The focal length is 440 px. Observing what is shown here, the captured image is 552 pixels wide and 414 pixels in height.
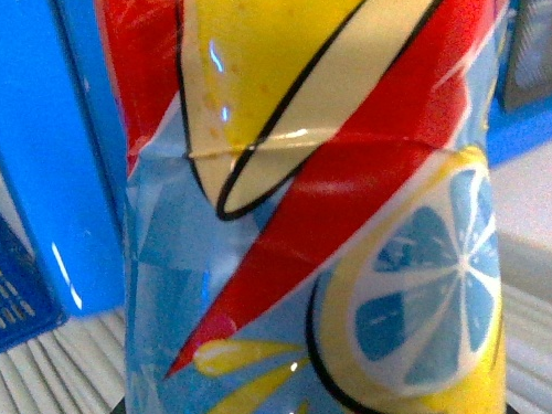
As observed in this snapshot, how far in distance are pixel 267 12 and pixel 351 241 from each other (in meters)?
0.035

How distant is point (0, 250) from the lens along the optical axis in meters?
0.673

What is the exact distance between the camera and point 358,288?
0.206 feet

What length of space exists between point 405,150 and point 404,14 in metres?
0.020

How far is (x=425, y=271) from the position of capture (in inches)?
2.54

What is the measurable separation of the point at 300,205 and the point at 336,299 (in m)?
0.014

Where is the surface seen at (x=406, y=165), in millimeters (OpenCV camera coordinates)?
(19, -6, 65)

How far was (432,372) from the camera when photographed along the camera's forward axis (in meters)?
0.064

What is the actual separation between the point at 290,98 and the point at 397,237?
0.083 ft

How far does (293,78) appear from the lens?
6.4cm

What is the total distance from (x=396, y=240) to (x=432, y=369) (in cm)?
2.0

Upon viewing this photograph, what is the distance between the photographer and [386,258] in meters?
0.064

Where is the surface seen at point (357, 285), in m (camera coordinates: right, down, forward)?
(0.012, 0.011, 0.063)

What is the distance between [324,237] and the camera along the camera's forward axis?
0.063m

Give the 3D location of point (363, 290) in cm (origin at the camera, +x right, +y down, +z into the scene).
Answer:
(1.2, 1.2, 6.3)

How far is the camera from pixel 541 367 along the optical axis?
45.2 centimetres

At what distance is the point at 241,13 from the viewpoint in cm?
6.4

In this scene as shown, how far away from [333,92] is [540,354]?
0.515 metres
